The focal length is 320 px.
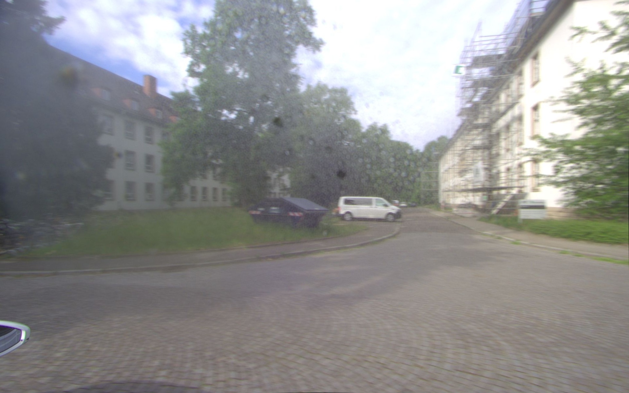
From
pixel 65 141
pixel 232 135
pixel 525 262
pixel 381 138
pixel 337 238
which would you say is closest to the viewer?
pixel 525 262

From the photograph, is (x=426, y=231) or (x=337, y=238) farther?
(x=426, y=231)

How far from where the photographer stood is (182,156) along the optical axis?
29399mm

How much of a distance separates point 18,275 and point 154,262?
286 centimetres

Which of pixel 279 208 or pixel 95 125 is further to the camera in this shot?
pixel 95 125

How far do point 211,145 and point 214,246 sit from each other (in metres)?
27.0

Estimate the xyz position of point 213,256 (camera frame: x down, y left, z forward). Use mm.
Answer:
(1547, 3005, 9486)

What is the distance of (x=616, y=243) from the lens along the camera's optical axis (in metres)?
10.5

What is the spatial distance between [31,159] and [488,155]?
39.3 metres

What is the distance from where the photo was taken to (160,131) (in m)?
42.7

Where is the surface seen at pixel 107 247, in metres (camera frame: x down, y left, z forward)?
(1.36, 6.50, 10.06)

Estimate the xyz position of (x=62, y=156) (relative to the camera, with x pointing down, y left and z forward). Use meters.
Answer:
(-2.70, 15.35, 19.54)

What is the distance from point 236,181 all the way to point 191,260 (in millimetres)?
26797

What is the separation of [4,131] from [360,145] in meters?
42.6

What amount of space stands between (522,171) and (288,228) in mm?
21276

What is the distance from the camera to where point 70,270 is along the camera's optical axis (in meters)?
7.92

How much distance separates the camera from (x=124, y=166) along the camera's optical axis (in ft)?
122

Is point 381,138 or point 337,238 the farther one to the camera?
point 381,138

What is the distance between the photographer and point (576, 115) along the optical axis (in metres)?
14.5

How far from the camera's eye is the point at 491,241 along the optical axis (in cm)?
1319

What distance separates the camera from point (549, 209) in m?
19.8

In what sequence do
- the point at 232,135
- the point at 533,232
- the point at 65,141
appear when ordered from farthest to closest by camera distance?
the point at 232,135
the point at 65,141
the point at 533,232

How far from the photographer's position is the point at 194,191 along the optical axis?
165 ft
